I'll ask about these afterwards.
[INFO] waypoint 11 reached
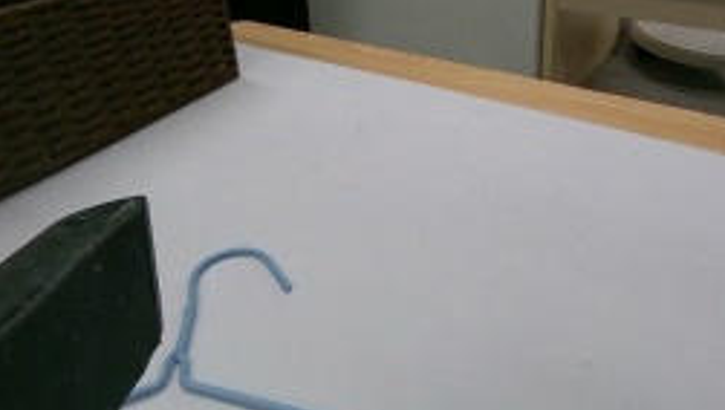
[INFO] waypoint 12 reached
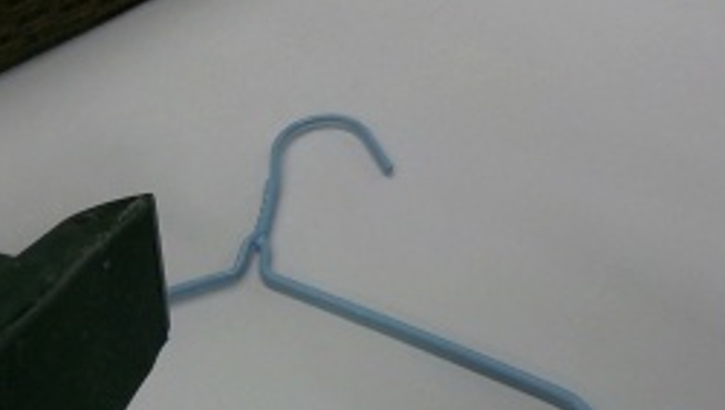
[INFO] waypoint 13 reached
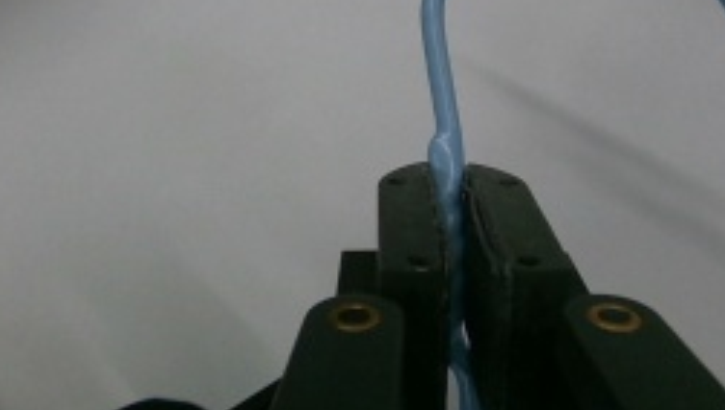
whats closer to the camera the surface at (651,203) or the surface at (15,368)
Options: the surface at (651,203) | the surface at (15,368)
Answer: the surface at (651,203)
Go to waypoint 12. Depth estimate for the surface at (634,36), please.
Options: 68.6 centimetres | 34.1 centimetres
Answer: 34.1 centimetres
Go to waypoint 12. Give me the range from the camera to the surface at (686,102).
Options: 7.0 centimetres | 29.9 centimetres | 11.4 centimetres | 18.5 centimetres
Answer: 29.9 centimetres
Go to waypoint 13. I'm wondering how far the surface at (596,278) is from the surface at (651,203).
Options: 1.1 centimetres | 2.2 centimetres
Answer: 2.2 centimetres
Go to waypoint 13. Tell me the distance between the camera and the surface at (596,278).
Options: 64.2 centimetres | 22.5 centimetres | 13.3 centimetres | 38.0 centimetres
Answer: 13.3 centimetres
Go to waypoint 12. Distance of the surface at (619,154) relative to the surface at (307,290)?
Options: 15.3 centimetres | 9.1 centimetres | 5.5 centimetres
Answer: 15.3 centimetres
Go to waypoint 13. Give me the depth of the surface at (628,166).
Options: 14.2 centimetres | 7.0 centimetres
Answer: 14.2 centimetres
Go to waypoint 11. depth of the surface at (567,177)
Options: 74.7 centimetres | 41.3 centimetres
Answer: 41.3 centimetres
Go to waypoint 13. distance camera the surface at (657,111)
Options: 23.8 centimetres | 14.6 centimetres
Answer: 14.6 centimetres
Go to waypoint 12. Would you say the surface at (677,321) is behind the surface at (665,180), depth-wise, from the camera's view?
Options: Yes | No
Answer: No
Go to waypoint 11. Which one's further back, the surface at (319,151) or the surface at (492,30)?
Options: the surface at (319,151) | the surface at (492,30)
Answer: the surface at (492,30)
